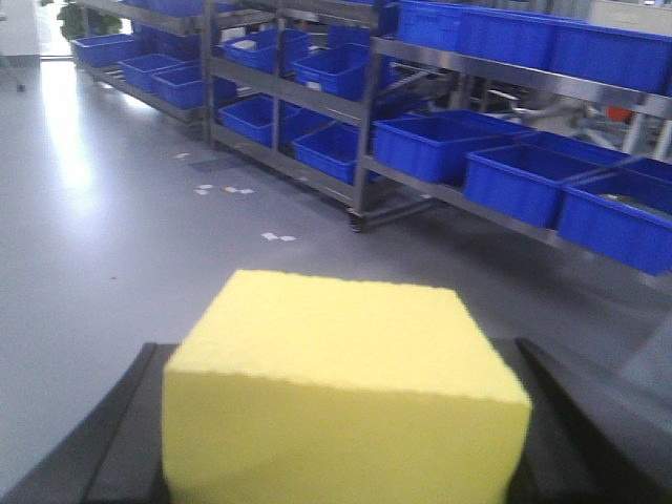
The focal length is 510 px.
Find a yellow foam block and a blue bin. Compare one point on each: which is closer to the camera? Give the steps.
Yellow foam block: pixel (316, 391), depth ~ 7.6 cm
Blue bin: pixel (631, 233), depth ~ 147.9 cm
Comparison: 7.6 < 147.9
Closer: yellow foam block
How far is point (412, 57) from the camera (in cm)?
203.2
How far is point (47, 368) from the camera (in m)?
1.467
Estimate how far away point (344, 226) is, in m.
2.470
